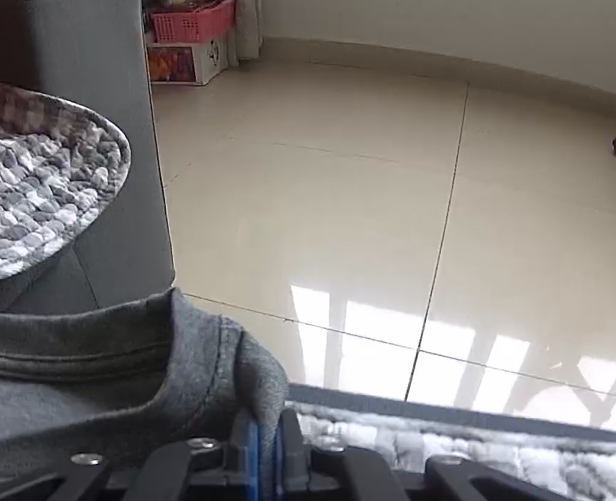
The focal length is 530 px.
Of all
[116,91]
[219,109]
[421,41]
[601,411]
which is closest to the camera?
[116,91]

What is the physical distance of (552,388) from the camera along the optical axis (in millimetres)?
701

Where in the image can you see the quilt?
(549, 483)

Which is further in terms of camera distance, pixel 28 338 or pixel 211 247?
pixel 211 247

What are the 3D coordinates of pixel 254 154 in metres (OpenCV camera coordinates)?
(-0.128, -0.235, 1.282)

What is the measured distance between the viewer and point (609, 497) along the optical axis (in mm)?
144

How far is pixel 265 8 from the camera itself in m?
1.82

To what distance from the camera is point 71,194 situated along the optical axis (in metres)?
0.43

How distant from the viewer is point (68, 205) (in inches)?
16.59

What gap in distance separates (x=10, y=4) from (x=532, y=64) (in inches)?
66.54

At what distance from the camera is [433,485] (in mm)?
81

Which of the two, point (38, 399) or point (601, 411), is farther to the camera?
point (601, 411)

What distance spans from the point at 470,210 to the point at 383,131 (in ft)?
1.39

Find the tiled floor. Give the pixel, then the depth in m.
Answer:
(406, 190), 1.150 m

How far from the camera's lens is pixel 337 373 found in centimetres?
73.0

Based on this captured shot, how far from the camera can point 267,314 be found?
827 millimetres

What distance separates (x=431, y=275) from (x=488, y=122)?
2.571 feet

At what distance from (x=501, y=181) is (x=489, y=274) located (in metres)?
0.37

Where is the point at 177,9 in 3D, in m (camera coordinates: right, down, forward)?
(-0.409, -0.793, 1.577)
